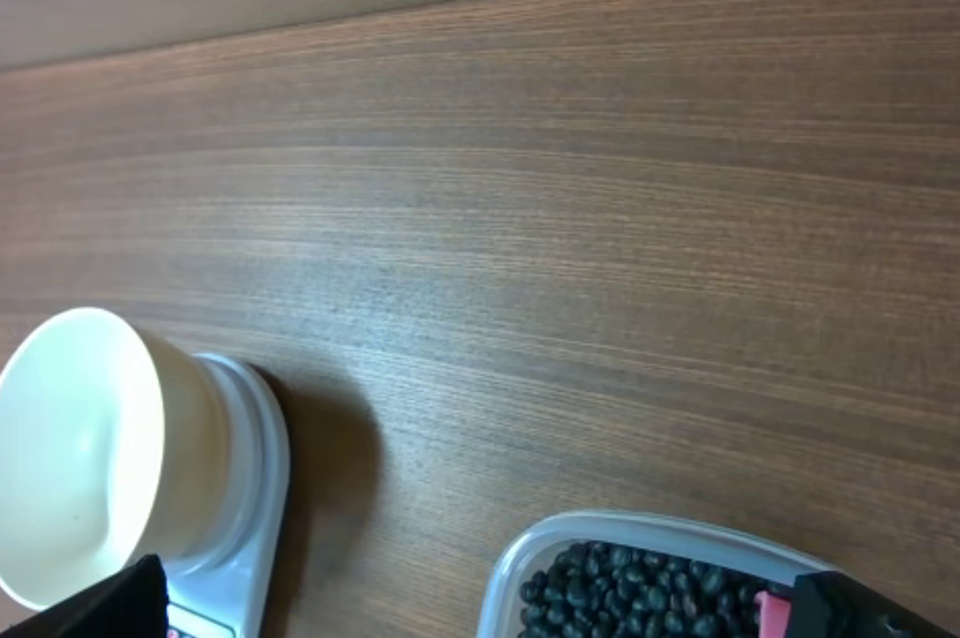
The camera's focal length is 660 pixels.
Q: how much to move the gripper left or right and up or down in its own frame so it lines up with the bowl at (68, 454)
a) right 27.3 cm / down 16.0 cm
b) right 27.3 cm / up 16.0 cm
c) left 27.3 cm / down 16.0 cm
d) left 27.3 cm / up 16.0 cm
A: c
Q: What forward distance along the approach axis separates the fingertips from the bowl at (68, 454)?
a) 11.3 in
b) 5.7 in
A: a
